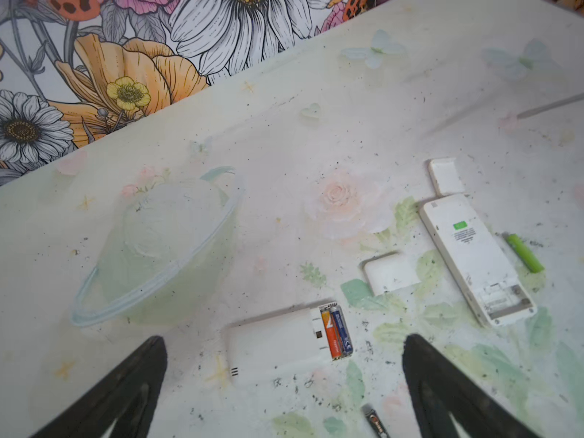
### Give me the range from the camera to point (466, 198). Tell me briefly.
Point (466, 198) sits 30.5 centimeters from the camera.

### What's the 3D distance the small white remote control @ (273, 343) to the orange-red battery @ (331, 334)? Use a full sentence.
A straight line from the small white remote control @ (273, 343) to the orange-red battery @ (331, 334) would be 6.1 centimeters long.

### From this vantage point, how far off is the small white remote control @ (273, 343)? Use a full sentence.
Measured from the camera, the small white remote control @ (273, 343) is 26.6 centimeters away.

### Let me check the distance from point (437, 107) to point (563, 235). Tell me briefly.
The Euclidean distance from point (437, 107) to point (563, 235) measures 22.5 centimeters.

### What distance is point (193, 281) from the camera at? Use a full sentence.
Judging by eye, point (193, 281) is 31.1 centimeters from the camera.

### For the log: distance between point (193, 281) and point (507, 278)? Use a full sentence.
The vector from point (193, 281) to point (507, 278) has a length of 35.2 centimeters.

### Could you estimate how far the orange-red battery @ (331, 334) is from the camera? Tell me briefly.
The depth of the orange-red battery @ (331, 334) is 26.2 centimeters.

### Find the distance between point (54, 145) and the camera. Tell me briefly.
From the lens, point (54, 145) is about 41.7 centimeters away.

